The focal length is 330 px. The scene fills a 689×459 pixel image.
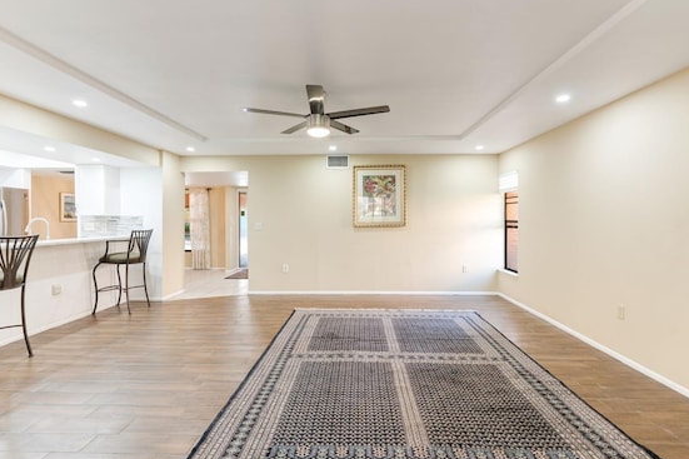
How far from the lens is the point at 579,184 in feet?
11.5

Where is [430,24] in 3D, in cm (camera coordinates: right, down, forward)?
(50, -119, 190)

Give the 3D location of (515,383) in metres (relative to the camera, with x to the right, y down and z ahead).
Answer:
(1.30, 1.16, 2.54)

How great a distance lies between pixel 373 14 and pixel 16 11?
1.93 m

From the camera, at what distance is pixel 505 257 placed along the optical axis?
5557 mm

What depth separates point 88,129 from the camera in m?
3.83

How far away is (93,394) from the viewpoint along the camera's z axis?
8.08 ft

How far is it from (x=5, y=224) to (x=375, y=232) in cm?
555

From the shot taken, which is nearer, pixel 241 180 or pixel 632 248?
pixel 632 248

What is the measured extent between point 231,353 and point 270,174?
3.27m

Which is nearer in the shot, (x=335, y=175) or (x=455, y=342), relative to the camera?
(x=455, y=342)

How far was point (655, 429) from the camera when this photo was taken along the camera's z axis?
78.8 inches

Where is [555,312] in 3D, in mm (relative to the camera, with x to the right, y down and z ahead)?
(2526, 983, 3973)

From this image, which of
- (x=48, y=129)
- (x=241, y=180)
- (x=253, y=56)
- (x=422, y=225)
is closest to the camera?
(x=253, y=56)

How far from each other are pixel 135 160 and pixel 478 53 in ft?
15.0

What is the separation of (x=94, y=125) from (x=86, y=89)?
53.5 inches

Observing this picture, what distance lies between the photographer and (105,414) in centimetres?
222

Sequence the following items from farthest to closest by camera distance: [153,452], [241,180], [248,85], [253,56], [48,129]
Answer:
[241,180] → [48,129] → [248,85] → [253,56] → [153,452]

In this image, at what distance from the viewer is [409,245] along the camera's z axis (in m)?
5.66

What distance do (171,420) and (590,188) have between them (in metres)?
4.11

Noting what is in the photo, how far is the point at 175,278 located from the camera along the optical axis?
226 inches

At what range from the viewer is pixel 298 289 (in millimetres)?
5715

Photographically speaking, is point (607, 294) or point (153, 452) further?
point (607, 294)
